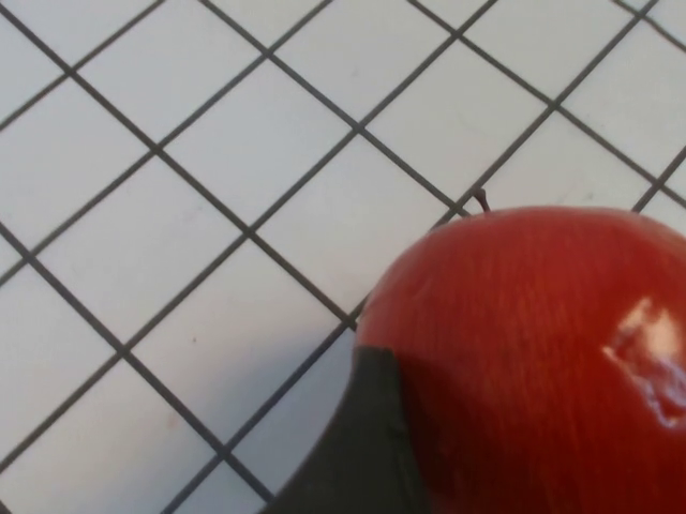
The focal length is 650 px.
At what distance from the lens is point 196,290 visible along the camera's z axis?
0.20 metres

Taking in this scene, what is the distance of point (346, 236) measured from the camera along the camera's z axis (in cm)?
20.2

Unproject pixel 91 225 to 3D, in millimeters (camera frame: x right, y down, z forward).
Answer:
(-77, -14, 203)

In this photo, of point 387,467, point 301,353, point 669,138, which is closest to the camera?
point 387,467

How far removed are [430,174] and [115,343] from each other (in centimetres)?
10.9

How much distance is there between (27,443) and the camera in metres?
0.18

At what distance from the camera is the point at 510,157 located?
0.21m

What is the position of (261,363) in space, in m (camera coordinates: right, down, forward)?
(-0.023, 0.027, 0.189)

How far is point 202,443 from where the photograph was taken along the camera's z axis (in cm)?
18.2

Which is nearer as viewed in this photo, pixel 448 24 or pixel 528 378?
pixel 528 378

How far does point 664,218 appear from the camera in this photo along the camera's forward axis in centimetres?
20.4

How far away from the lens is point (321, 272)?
198 millimetres

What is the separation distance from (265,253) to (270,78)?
0.06 metres

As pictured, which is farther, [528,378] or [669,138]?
[669,138]

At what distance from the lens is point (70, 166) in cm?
20.9

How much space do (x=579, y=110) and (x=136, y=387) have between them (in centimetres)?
16.4

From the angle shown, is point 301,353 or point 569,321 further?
point 301,353

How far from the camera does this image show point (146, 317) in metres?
0.19

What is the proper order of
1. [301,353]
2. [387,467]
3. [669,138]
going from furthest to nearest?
[669,138] > [301,353] > [387,467]

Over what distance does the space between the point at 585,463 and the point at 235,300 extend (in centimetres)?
12.8

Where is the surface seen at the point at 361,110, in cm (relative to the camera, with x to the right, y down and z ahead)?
(0.7, -5.3, 21.6)

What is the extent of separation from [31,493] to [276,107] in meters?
0.14

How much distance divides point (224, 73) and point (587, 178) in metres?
0.12
